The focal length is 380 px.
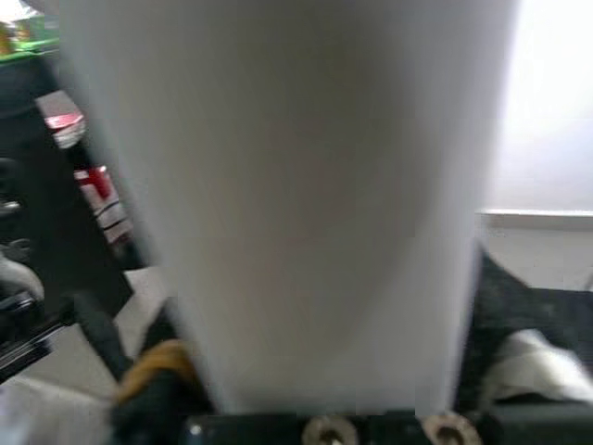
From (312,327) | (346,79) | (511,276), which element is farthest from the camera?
(511,276)

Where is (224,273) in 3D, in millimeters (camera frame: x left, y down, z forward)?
(12, 9, 60)

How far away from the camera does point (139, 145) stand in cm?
5.3

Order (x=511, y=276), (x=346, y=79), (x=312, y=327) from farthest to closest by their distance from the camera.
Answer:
1. (x=511, y=276)
2. (x=312, y=327)
3. (x=346, y=79)

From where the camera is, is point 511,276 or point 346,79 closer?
point 346,79

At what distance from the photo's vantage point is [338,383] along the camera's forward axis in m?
0.07

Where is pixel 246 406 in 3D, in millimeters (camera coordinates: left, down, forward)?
(11, 39, 77)

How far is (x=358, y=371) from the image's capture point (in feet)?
0.23

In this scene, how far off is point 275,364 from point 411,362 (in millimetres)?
26

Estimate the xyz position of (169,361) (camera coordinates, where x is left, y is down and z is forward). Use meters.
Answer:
(0.025, 0.027, 0.071)

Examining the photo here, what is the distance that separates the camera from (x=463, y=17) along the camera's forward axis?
41 mm

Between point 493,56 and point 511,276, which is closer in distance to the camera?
point 493,56

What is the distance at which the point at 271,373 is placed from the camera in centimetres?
7.0

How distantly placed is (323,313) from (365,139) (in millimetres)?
30

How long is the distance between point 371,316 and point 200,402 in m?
0.04

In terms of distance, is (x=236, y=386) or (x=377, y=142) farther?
(x=236, y=386)

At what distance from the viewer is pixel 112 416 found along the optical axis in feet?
0.20

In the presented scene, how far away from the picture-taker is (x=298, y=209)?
5.2cm

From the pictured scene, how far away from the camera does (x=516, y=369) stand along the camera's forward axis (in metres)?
0.07

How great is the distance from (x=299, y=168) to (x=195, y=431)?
0.04m

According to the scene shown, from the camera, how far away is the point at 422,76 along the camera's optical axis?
0.143 feet

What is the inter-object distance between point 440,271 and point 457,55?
33mm
